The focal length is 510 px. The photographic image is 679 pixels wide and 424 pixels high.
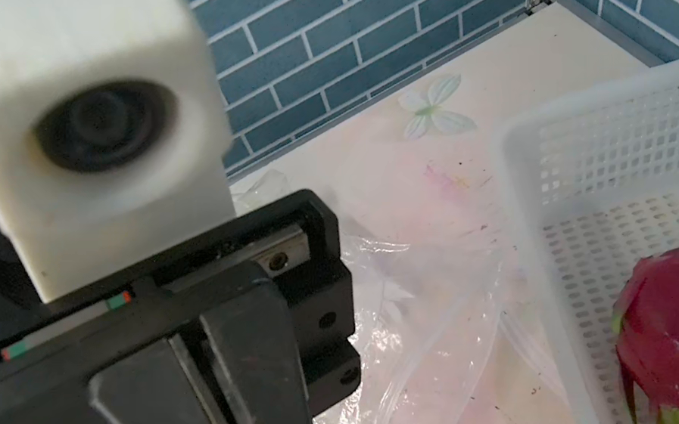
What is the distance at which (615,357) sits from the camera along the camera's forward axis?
16.34 inches

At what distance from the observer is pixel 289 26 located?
67.2 centimetres

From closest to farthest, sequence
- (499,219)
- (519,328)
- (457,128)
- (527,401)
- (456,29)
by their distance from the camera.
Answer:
(527,401), (519,328), (499,219), (457,128), (456,29)

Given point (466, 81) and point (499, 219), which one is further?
point (466, 81)

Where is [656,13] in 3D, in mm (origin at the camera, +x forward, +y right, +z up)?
(608, 355, 201)

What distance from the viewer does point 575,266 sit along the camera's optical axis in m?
0.483

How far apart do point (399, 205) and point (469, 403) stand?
232mm

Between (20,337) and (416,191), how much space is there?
1.668 feet

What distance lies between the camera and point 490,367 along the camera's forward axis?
0.445m

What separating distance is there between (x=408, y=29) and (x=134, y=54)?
0.706m

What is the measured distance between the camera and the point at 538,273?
37.5cm

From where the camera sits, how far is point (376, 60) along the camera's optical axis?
2.440 feet

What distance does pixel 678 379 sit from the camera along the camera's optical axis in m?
0.326

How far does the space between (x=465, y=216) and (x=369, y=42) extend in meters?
0.285

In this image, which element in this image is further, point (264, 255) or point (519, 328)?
point (519, 328)

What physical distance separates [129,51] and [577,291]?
0.478m

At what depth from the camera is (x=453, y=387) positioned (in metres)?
0.440

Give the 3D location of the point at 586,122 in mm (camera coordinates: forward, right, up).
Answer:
(460, 216, 69)

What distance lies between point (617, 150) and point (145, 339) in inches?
18.69

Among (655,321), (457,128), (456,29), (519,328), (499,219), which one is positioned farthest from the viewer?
(456,29)

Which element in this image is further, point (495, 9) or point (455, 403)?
point (495, 9)

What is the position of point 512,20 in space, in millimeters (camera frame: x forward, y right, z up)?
(741, 236, 234)

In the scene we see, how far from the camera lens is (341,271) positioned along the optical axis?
133 millimetres
